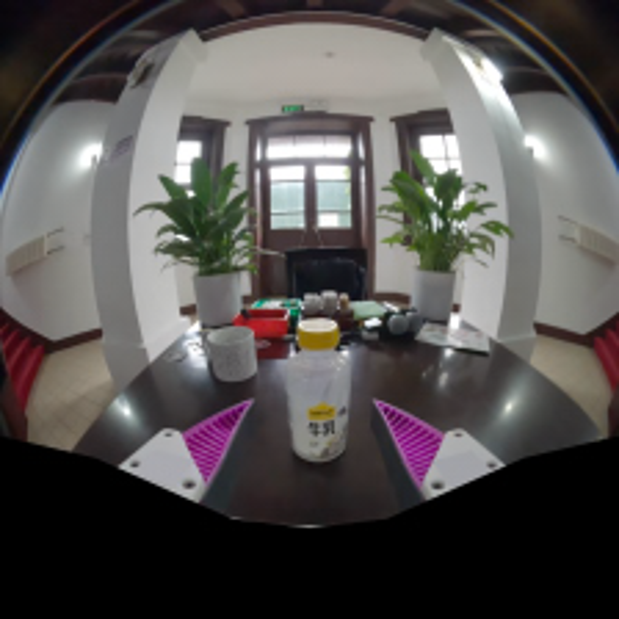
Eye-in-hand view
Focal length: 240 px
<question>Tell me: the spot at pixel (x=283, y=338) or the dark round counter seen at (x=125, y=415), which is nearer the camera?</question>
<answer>The dark round counter seen at (x=125, y=415)</answer>
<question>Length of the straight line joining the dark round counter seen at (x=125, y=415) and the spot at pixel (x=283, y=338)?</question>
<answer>About 43 cm</answer>
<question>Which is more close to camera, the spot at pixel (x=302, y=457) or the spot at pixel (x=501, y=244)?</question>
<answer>The spot at pixel (x=302, y=457)</answer>
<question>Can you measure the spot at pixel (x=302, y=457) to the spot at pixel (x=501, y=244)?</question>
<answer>About 141 cm</answer>
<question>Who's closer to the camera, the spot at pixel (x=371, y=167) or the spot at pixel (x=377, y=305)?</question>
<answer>The spot at pixel (x=377, y=305)</answer>
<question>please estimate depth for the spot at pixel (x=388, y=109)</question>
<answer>About 266 cm</answer>
